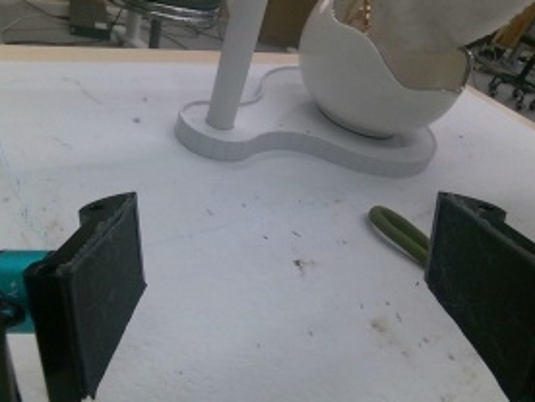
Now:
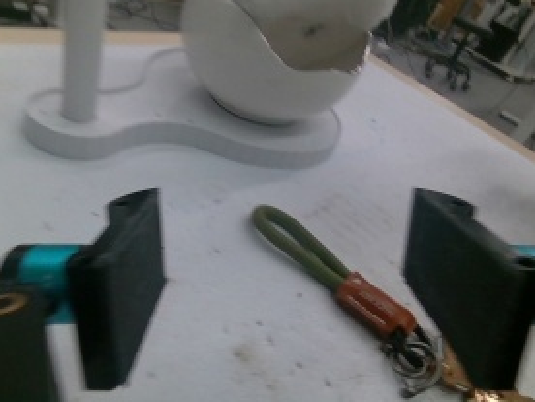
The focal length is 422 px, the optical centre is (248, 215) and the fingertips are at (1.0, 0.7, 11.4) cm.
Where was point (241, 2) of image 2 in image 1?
[362, 29]
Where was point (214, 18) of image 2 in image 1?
[334, 42]
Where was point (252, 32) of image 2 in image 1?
[372, 55]
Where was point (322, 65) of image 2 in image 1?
[430, 84]
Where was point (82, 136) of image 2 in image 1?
[227, 141]
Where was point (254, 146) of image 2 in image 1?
[364, 155]
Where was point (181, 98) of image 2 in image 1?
[290, 111]
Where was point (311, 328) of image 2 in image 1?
[431, 311]
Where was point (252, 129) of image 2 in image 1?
[359, 140]
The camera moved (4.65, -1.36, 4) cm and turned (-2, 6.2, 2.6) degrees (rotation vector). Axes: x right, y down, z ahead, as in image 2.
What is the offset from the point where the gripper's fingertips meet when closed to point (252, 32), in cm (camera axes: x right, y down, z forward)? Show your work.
Match in image 1: (372, 55)
Lens distortion: small
Corrected for the turn = (372, 55) rotated by (2, -6.2, -2.6) degrees = (318, 38)
Parallax in x = 318 - 252 = 66 px
Pixels from centre = 318 - 248 = 70 px
Depth = (focal length × move right - pixels from centre × move ahead) / parallax = (422 × 4.65 - 70 × 4) / 66 = (1962.3 - 280) / 66 = 1682.3 / 66 = 25.5 cm
Right of the camera = (x - centre x) × depth / focal length = (252 - 248) × 25.5 / 422 = 0.2 cm
Down from the camera = (y - centre y) × depth / focal length = (32 - 215) × 25.5 / 422 = -11.1 cm
Offset = (right, down, depth) - fingertips = (0.2, -11.1, 25.5) - (1.0, 0.7, 11.4) = (-0.8, -11.8, 14.1) cm
Would closing now pinch that exact spot? no
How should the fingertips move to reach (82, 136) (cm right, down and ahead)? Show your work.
Match in image 1: (227, 141)
Lens distortion: small
Corrected for the turn = (227, 141) rotated by (2, -6.2, -2.6) degrees = (177, 127)
Parallax in x = 177 - 82 = 95 px
Pixels from centre = 177 - 248 = -71 px
Depth = (focal length × move right - pixels from centre × move ahead) / parallax = (422 × 4.65 - (-71) × 4) / 95 = (1962.3 - (-284)) / 95 = 2246.3 / 95 = 23.6 cm
Right of the camera = (x - centre x) × depth / focal length = (82 - 248) × 23.6 / 422 = -9.3 cm
Down from the camera = (y - centre y) × depth / focal length = (136 - 215) × 23.6 / 422 = -4.4 cm
Offset = (right, down, depth) - fingertips = (-9.3, -4.4, 23.6) - (1.0, 0.7, 11.4) = (-10.3, -5.1, 12.2) cm
Would closing now pinch that exact spot? no
